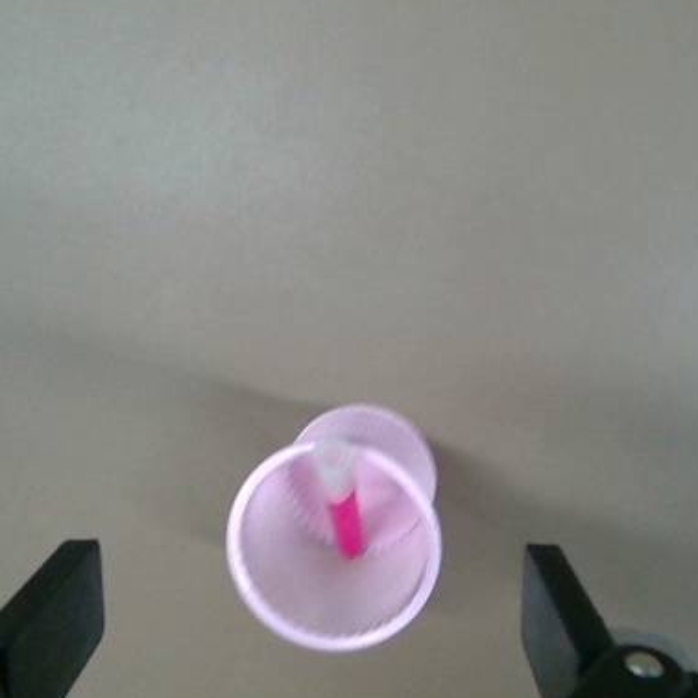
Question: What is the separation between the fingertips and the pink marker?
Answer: 13.0 cm

